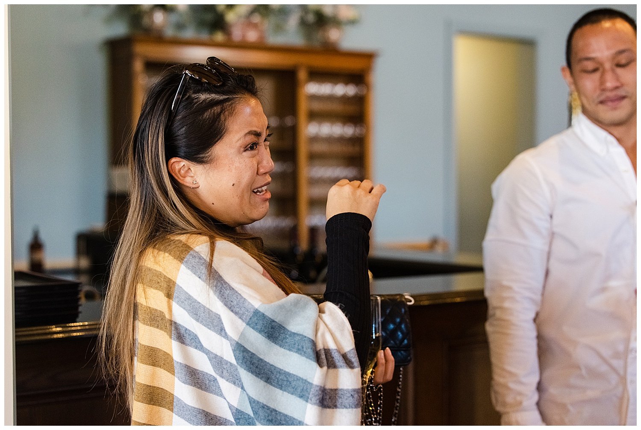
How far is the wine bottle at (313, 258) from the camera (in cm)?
391.8
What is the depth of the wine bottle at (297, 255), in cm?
403.1
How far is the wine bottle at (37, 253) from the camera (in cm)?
441.4
